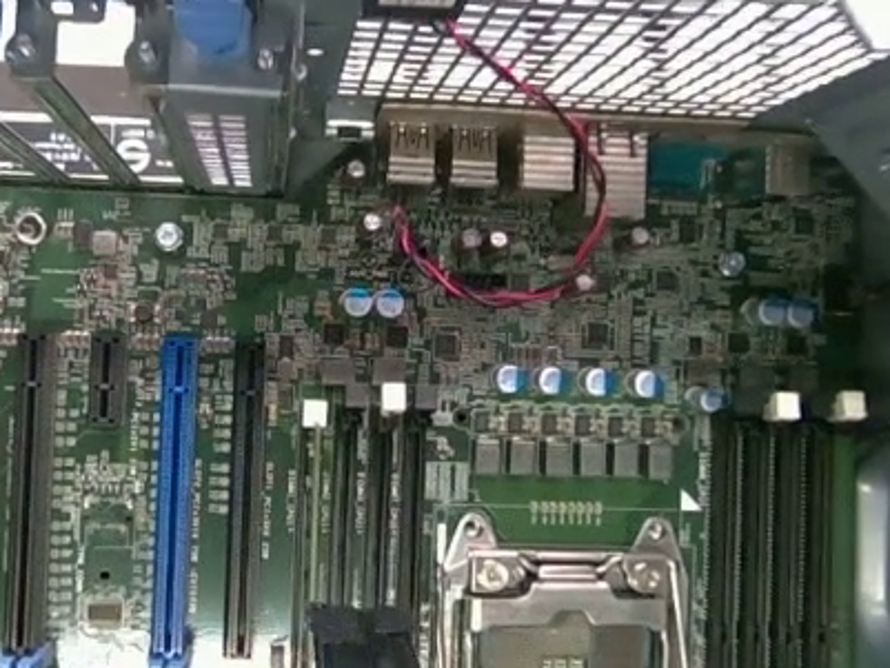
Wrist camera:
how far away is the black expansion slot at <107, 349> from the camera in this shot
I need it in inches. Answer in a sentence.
Its depth is about 9.9 inches.
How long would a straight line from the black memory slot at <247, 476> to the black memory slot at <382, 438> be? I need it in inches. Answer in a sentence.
It's about 1.6 inches.
